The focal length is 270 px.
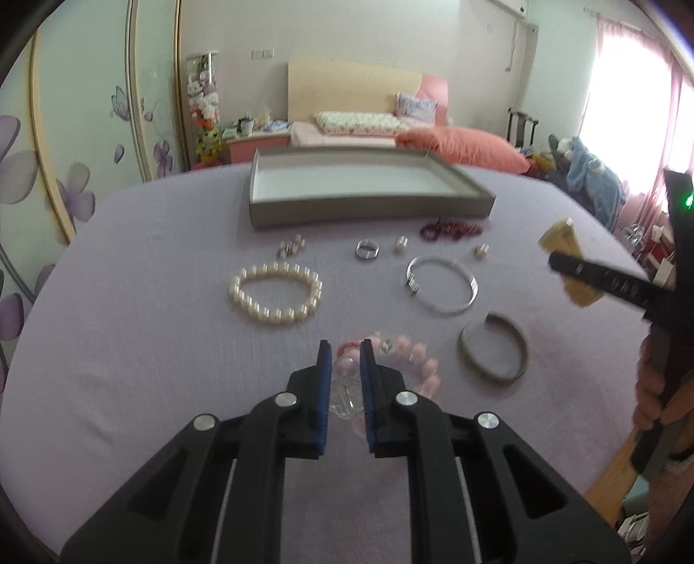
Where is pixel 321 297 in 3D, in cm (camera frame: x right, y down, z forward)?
(-1.9, 1.2, 21.3)

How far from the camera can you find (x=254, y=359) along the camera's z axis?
167 mm

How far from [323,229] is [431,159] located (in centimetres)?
31.5

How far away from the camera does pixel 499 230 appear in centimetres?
32.5

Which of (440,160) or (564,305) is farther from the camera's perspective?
(440,160)

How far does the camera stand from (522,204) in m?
0.418

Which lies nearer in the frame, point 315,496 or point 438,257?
point 315,496

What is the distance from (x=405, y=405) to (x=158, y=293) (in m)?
0.228

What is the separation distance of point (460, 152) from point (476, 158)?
11.0 cm

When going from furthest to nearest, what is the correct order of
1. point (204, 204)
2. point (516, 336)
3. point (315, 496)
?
point (204, 204), point (516, 336), point (315, 496)

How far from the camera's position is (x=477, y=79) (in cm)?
194.2

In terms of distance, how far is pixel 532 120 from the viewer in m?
1.892

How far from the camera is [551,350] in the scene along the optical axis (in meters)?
0.184

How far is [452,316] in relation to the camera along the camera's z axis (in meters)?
0.207

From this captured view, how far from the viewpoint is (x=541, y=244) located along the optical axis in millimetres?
190

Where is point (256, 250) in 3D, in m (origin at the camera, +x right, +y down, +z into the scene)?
(-0.087, -0.032, 0.250)

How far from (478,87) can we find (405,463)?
10.547 ft

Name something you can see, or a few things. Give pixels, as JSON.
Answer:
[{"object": "thin silver wire bangle", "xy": [443, 284]}, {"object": "white pearl bracelet", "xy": [276, 293]}, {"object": "dull grey open cuff bangle", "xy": [495, 352]}]
